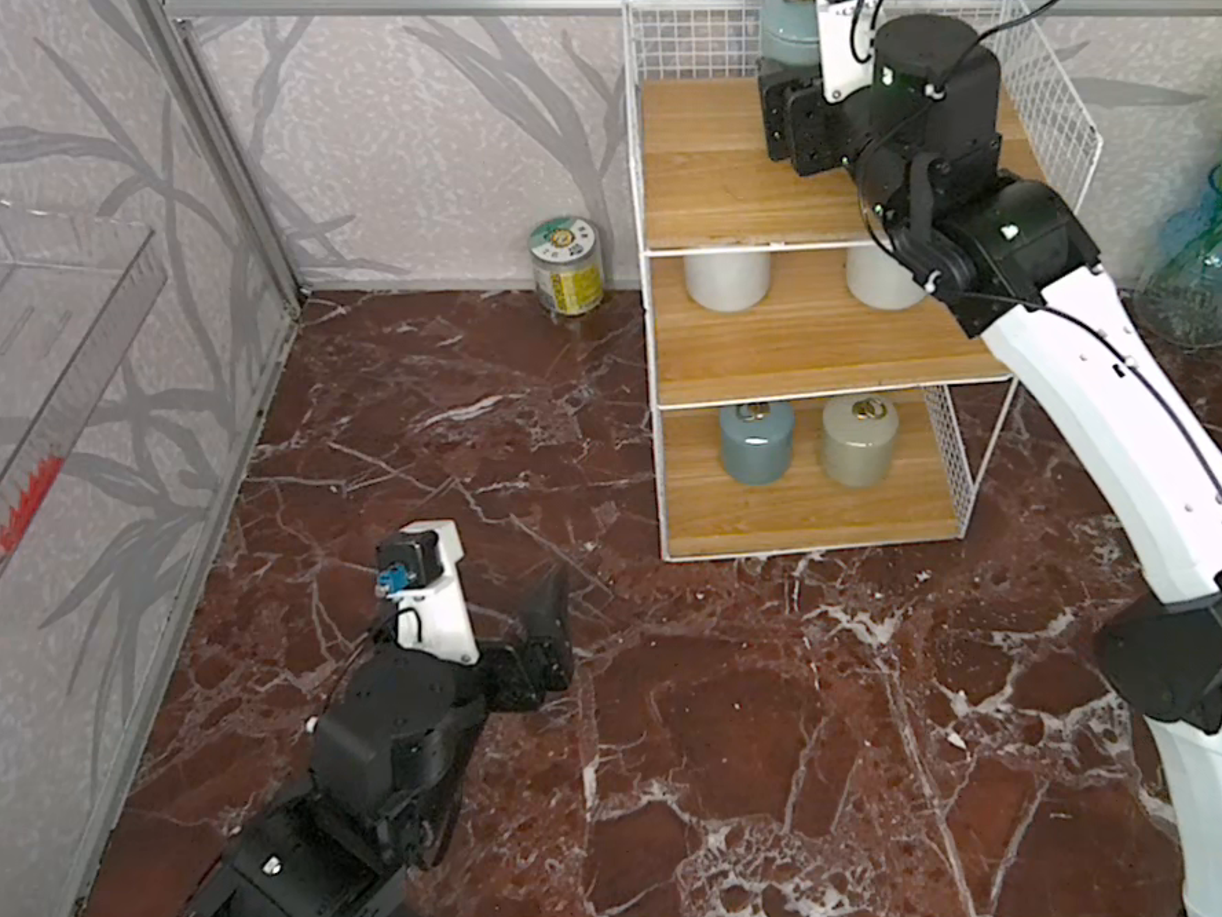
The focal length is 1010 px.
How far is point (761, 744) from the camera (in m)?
0.886
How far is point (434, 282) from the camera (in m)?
1.266
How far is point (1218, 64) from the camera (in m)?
1.056
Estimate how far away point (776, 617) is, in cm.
95.9
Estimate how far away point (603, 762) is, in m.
0.873
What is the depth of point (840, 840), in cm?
83.4
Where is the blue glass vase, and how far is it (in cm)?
(1207, 276), 112.6 cm
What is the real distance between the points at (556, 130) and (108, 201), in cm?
43.4
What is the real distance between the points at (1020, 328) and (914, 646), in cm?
48.5
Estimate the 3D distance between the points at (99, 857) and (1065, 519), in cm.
93.5
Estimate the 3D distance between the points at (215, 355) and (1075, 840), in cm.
98.7
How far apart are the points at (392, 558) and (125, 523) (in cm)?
49.6
